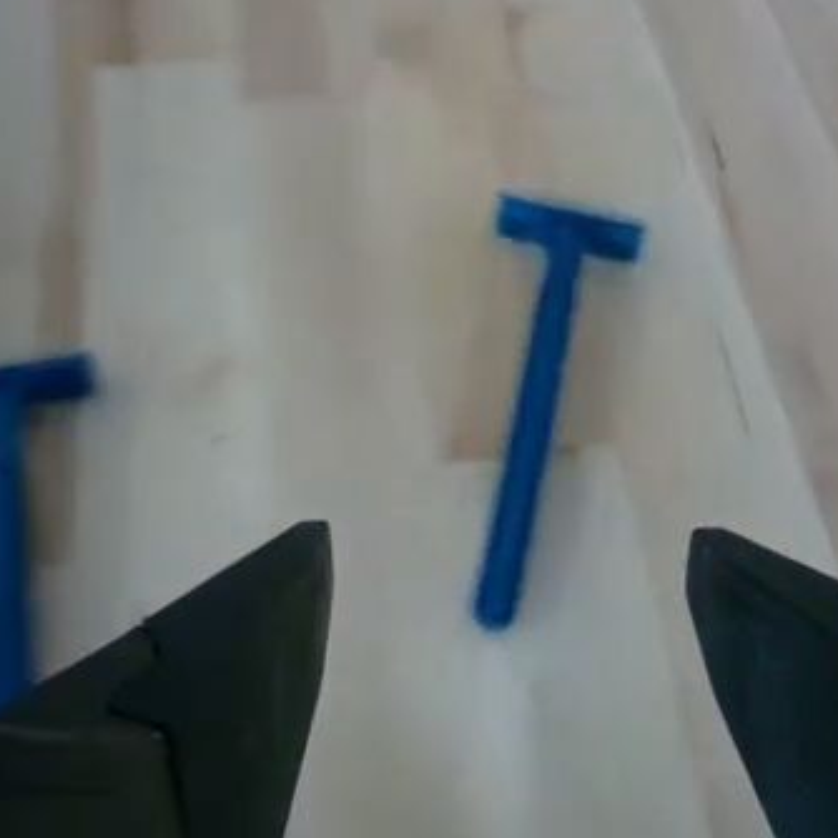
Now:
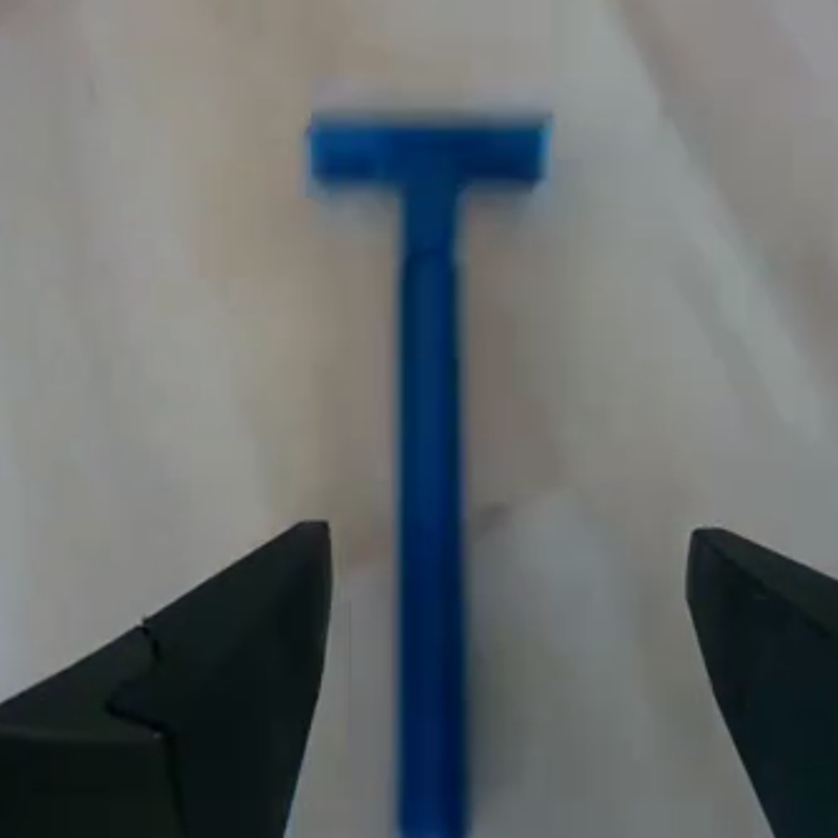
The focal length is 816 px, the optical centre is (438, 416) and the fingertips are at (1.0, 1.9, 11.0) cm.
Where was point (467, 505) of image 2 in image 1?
[551, 441]
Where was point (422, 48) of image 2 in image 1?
[574, 166]
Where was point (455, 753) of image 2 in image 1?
[517, 568]
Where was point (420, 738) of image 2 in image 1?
[498, 554]
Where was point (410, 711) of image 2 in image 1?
[496, 537]
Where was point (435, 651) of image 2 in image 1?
[519, 507]
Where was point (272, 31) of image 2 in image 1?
[479, 134]
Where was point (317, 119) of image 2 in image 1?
[500, 195]
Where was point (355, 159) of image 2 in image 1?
[522, 224]
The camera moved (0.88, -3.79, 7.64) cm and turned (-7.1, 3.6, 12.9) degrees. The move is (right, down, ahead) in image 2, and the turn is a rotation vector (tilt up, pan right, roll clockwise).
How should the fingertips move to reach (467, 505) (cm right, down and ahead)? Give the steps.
Same point in image 1: (551, 441)
Lens distortion: small
With the camera's turn undone = (551, 441) rotated by (7.1, -3.6, -12.9) degrees = (491, 320)
Parallax in y = 320 - 505 = -185 px
Pixels from centre = 320 - 416 = -96 px
Depth = (focal length * move down - pixels from centre * move ahead) / parallax = (816 * (-3.79) - (-96) * 7.64) / (-185) = (-3092.64 - (-733.44)) / (-185) = -2359.2 / (-185) = 12.8 cm
Right of the camera = (x - centre x) * depth / focal length = (467 - 438) * 12.8 / 816 = 0.5 cm
Down from the camera = (y - centre y) * depth / focal length = (505 - 416) * 12.8 / 816 = 1.4 cm
Offset = (right, down, depth) - fingertips = (0.5, 1.4, 12.8) - (1.0, 1.9, 11.0) = (-0.5, -0.5, 1.8) cm
Between the fingers? no
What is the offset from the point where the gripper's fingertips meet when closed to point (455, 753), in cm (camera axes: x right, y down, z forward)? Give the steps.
Same point in image 1: (517, 568)
Lens distortion: small
With the camera's turn undone = (517, 568) rotated by (7.1, -3.6, -12.9) degrees = (485, 450)
Parallax in y = 450 - 753 = -303 px
Pixels from centre = 450 - 416 = 34 px
Depth = (focal length * move down - pixels from centre * move ahead) / parallax = (816 * (-3.79) - 34 * 7.64) / (-303) = (-3092.64 - 259.76) / (-303) = -3352.4 / (-303) = 11.1 cm
Right of the camera = (x - centre x) * depth / focal length = (455 - 438) * 11.1 / 816 = 0.2 cm
Down from the camera = (y - centre y) * depth / focal length = (753 - 416) * 11.1 / 816 = 4.6 cm
Offset = (right, down, depth) - fingertips = (0.2, 4.6, 11.1) - (1.0, 1.9, 11.0) = (-0.8, 2.7, 0.1) cm
Between the fingers? no
